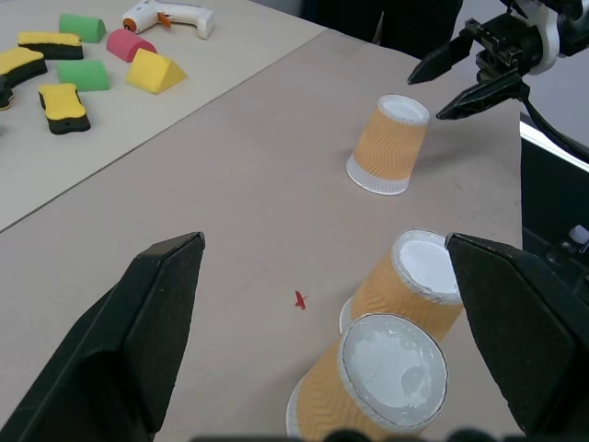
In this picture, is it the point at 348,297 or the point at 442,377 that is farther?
the point at 348,297

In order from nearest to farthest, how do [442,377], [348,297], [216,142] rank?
[442,377], [348,297], [216,142]

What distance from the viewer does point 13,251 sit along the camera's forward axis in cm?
25.2

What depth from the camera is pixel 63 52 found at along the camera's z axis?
44.0 cm

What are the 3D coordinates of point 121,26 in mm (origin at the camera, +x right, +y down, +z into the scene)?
(-267, -301, 547)

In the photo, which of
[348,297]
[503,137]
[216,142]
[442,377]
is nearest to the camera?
[442,377]

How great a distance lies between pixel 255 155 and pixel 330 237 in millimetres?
128

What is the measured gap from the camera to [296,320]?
256 mm

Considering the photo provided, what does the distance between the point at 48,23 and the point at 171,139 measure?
32.7 cm

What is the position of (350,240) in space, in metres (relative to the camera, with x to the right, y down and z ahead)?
(0.047, 0.015, 0.323)

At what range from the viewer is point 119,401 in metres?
0.06

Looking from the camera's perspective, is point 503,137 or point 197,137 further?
point 503,137

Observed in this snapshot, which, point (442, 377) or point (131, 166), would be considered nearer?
point (442, 377)

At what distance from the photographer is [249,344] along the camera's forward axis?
237 mm

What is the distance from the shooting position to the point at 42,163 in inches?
12.53

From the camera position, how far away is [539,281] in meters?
0.07

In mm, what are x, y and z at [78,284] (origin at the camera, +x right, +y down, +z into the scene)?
(-147, 41, 244)

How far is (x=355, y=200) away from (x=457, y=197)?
0.417 feet

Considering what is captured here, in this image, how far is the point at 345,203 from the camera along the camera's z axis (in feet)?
1.18

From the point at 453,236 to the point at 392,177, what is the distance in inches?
11.14

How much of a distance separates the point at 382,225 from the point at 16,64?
1.392 ft

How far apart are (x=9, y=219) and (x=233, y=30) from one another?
1.643ft

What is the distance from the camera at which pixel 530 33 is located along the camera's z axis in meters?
0.34
